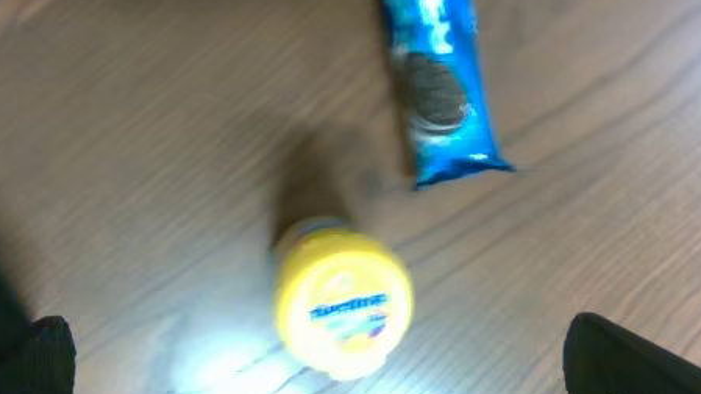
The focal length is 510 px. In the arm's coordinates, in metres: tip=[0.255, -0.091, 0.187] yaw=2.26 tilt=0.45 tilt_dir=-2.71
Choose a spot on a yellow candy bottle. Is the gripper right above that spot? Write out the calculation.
Yellow candy bottle: at (342, 286)
Where the gripper would land: (271, 230)
Offset right in the picture ~ 0.025 m
Offset up in the picture ~ -0.012 m
Picture right, in the arm's axes = (cos(yaw), sin(yaw)) = (cos(2.26), sin(2.26)) = (-0.636, 0.772)
Picture up, in the arm's axes = (-sin(yaw), cos(yaw)) = (-0.772, -0.636)
Move = offset right * picture right + offset up * picture up = 0.025 * (-0.636, 0.772) + (-0.012) * (-0.772, -0.636) = (-0.007, 0.027) m
Target = tip + move = (0.255, -0.091) + (-0.007, 0.027) = (0.248, -0.064) m
Length of the move = sqrt((-0.007)**2 + 0.027**2) = 0.028 m
Lined up (within 0.02 m)? 0.028 >= 0.02, so no
